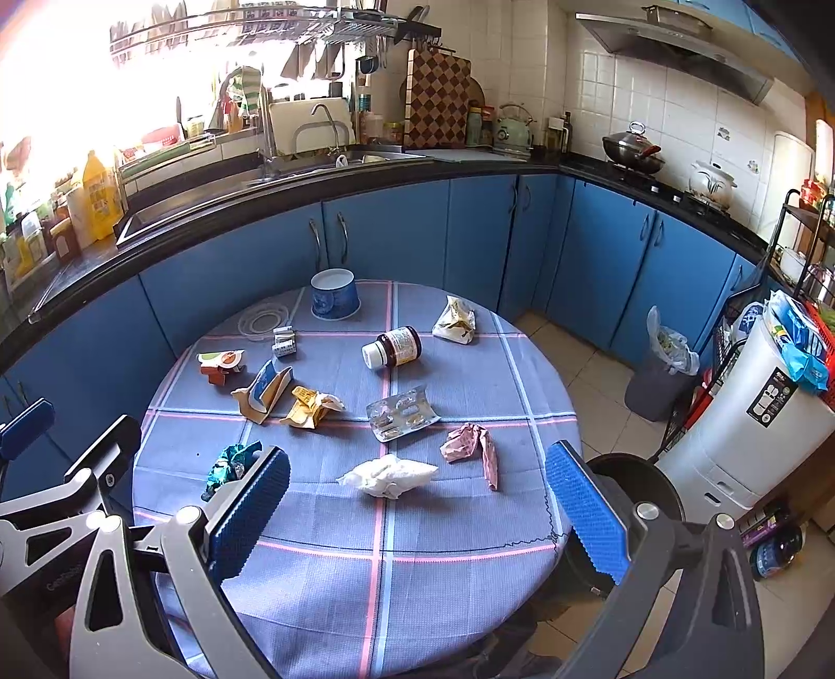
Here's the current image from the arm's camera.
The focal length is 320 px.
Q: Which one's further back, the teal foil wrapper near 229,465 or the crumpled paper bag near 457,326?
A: the crumpled paper bag
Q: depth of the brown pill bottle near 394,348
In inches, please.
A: I'd say 15.5 in.
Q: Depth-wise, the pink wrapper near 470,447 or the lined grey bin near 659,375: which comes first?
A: It's the pink wrapper.
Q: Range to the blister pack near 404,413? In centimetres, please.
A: 35.5 cm.
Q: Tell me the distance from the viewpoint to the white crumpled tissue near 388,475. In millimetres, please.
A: That's 266 mm.
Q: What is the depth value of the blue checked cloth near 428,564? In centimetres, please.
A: It's roughly 23.7 cm from the lens.
